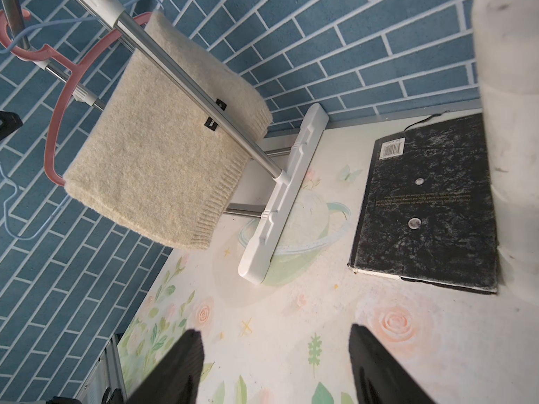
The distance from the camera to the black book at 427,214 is 293 mm.
